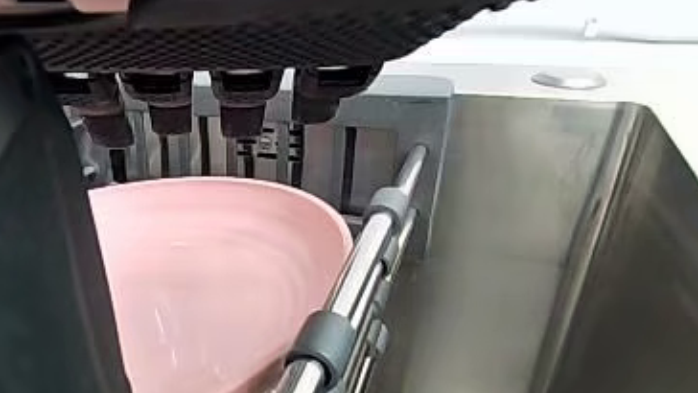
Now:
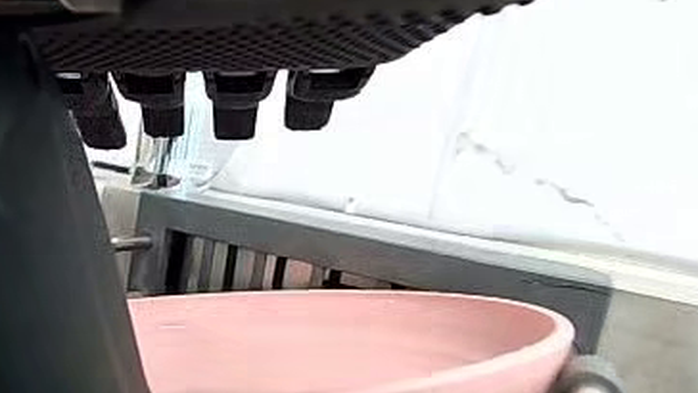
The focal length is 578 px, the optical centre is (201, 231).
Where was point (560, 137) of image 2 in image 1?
out of view
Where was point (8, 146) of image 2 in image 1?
on the gripper
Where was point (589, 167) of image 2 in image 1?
out of view
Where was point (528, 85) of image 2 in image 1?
out of view
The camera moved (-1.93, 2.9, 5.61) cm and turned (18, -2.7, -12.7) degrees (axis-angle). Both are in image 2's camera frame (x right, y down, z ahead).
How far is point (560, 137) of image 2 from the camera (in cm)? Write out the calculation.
Same point in image 1: out of view, so can't triangulate
Depth ~ 34.3 cm
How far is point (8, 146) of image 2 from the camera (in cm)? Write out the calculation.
Same point in image 1: it moves with the camera, so can't triangulate
Depth ~ 4.9 cm
